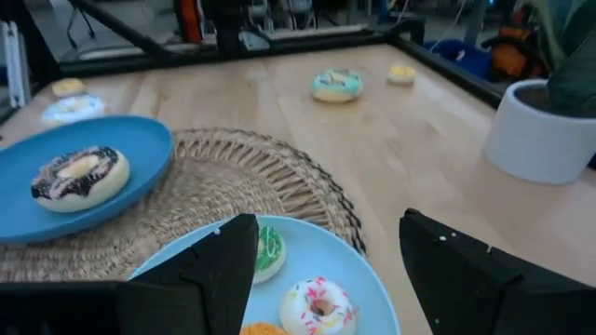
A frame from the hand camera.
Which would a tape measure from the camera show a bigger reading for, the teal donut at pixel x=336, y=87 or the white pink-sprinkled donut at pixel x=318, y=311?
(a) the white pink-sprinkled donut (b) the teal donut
b
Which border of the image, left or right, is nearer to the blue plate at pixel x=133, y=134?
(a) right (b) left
b
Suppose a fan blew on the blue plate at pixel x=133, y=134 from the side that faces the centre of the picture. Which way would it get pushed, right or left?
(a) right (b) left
b
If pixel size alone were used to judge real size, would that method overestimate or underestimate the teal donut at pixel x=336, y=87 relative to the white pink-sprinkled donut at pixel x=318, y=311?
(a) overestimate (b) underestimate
b
